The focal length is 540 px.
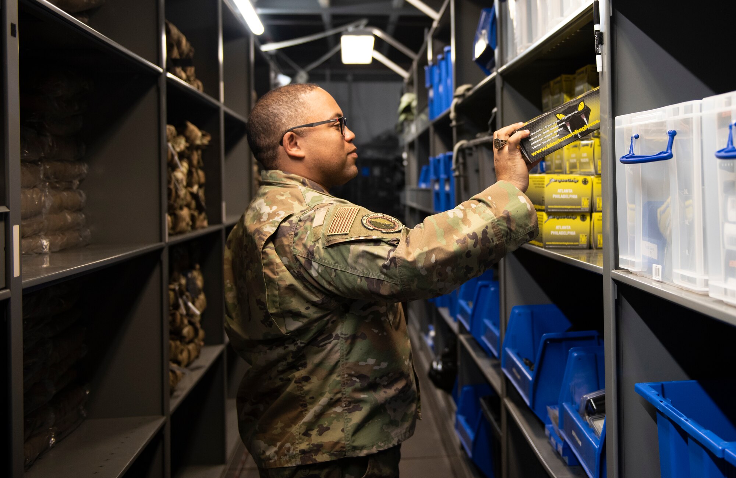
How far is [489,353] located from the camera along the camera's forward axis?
2.64 meters

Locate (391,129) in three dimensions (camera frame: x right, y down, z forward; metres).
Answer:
(0.32, -1.48, 7.34)

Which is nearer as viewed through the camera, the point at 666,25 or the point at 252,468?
the point at 666,25

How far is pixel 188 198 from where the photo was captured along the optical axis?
2.65 m

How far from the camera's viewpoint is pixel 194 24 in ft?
9.54

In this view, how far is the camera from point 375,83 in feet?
24.2

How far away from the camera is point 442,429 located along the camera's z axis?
11.2 ft

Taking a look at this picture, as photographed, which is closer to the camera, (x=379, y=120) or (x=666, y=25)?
(x=666, y=25)

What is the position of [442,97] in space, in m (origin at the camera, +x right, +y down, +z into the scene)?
(0.49, -0.93, 3.56)

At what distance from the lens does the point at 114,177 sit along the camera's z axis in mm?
1955

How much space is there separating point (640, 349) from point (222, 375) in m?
2.31

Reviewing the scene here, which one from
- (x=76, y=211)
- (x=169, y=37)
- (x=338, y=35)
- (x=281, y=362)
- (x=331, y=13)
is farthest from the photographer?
(x=338, y=35)

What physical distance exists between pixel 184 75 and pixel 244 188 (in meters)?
1.18

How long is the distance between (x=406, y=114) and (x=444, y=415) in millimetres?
3346

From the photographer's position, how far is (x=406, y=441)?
3.36 m

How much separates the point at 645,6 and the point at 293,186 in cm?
93

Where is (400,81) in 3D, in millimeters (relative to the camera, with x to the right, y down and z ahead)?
(439, -2149, 7383)

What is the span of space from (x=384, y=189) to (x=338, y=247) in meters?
6.09

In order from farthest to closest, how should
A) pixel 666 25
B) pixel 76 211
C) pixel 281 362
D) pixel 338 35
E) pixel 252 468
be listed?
pixel 338 35
pixel 252 468
pixel 76 211
pixel 281 362
pixel 666 25

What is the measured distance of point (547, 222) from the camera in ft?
5.49

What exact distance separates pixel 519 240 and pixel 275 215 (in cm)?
61

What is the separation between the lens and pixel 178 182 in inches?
95.7

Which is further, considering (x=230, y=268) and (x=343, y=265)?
(x=230, y=268)
